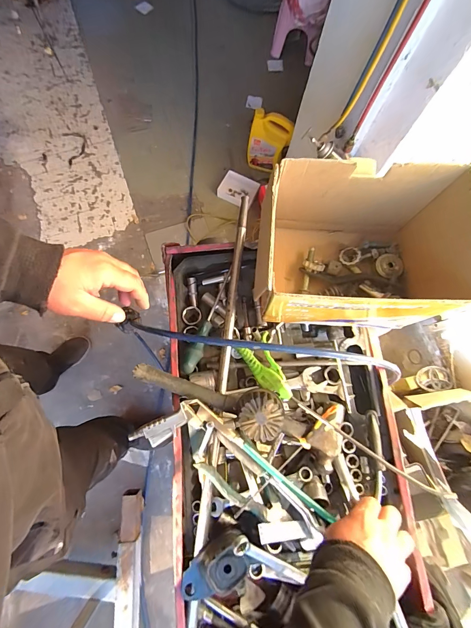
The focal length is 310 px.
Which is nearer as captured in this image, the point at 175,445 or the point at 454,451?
the point at 175,445

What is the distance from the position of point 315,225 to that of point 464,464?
1123 millimetres

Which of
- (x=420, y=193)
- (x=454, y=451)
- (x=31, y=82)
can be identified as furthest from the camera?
(x=31, y=82)

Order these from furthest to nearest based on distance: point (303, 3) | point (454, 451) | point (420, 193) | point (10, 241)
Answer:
point (303, 3)
point (454, 451)
point (420, 193)
point (10, 241)

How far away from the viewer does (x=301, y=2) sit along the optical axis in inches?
55.68

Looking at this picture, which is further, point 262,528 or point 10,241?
point 262,528

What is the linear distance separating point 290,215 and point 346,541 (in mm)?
486

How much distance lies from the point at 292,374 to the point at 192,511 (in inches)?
10.92

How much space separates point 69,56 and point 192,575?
2.329 metres

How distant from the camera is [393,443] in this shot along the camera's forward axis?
1.729 feet

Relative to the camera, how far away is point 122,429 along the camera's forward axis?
3.565 ft

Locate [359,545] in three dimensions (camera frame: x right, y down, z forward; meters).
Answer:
(0.156, 0.293, 0.411)

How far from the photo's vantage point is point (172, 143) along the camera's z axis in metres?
1.550

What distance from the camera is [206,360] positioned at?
574mm

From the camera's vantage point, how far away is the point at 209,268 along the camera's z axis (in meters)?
0.616

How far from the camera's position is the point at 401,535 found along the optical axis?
1.499ft

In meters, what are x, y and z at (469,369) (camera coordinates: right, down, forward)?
(0.895, 0.207, 1.222)

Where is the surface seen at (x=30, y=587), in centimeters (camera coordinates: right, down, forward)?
(-65.9, 87.1, 100.3)

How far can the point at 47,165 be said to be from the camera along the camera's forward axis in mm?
1467

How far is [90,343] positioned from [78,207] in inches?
26.08

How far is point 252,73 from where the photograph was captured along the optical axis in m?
1.771

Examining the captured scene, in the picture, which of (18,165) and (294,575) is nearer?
(294,575)
